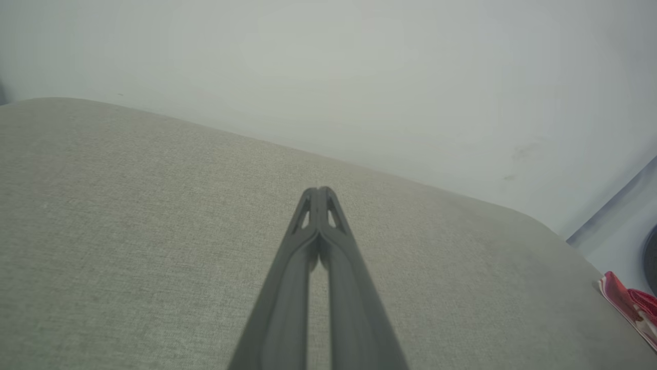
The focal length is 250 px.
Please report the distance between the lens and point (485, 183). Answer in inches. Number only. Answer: 31.7
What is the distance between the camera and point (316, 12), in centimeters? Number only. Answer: 52.2
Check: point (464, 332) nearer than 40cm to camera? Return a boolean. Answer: True
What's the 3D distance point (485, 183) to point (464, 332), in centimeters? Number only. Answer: 68.8
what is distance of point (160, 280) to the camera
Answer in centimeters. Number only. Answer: 18.7
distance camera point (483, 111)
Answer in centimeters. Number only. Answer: 67.5
